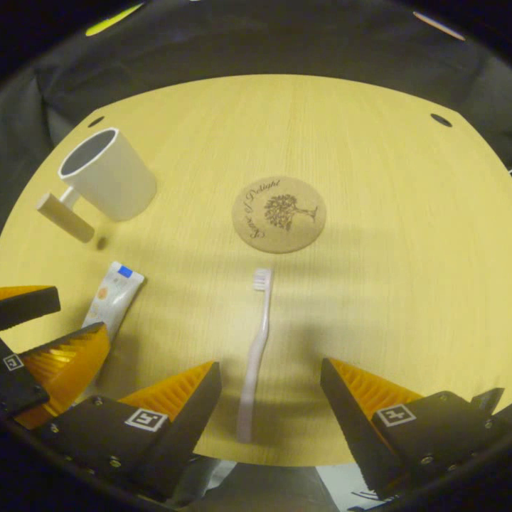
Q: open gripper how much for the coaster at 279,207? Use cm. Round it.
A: 9 cm
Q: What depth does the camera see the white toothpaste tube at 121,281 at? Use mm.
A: 187 mm
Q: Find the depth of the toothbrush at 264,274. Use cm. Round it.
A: 20 cm
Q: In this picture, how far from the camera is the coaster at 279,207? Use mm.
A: 222 mm
